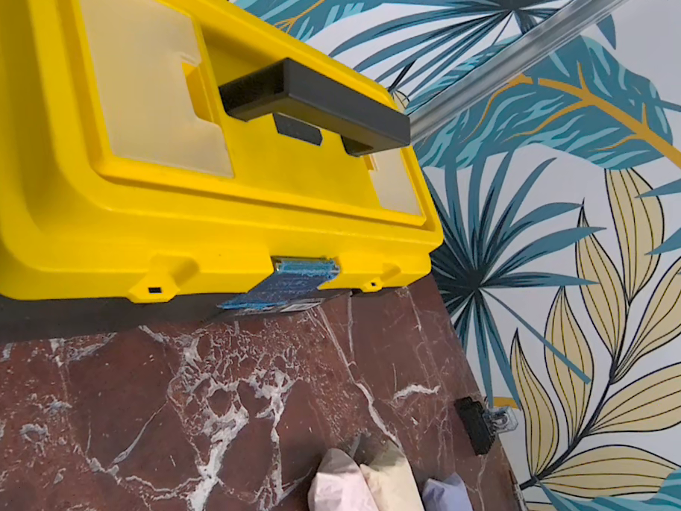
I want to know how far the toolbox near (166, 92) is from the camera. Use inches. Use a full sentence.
The distance between the camera and the toolbox near (166, 92) comes out to 9.1 inches.
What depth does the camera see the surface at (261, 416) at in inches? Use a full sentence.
The surface at (261, 416) sits 17.3 inches from the camera.
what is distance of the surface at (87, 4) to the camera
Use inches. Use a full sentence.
The distance between the lens and the surface at (87, 4) is 8.3 inches.
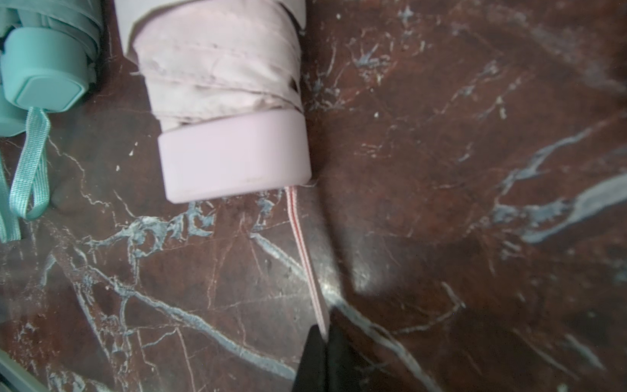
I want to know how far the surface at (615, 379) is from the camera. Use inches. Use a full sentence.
The distance between the camera and the surface at (615, 379) comes out to 2.5 inches.
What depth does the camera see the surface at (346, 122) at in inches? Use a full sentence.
The surface at (346, 122) sits 3.7 inches from the camera.
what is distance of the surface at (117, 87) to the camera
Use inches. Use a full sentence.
The distance between the lens and the surface at (117, 87) is 6.1 inches.
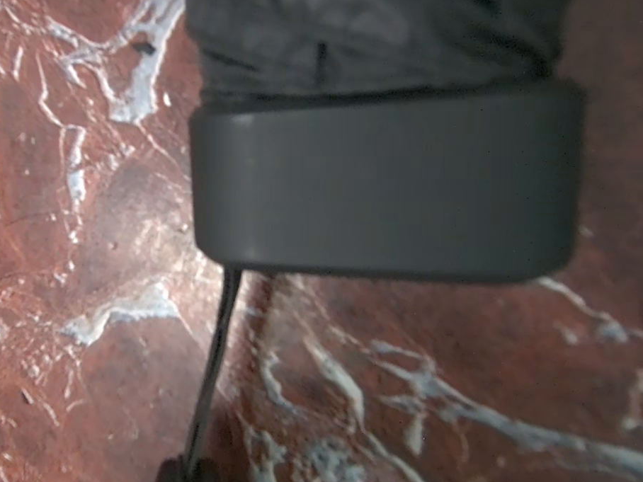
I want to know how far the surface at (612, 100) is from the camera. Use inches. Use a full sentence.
The distance between the camera and the surface at (612, 100) comes out to 3.5 inches.
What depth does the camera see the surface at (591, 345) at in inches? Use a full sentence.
The surface at (591, 345) sits 3.7 inches from the camera.
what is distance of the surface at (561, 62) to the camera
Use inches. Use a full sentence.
The distance between the lens and the surface at (561, 62) is 3.4 inches.
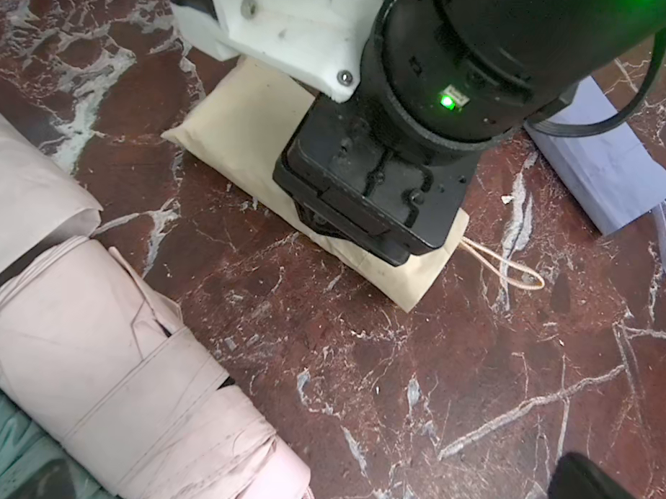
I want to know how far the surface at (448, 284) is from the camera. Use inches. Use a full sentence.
The distance between the camera and the surface at (448, 284) comes out to 12.4 inches.
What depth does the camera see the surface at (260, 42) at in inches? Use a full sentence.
The surface at (260, 42) sits 6.6 inches from the camera.
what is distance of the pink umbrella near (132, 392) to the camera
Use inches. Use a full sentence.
The distance between the lens and the pink umbrella near (132, 392) is 8.1 inches.
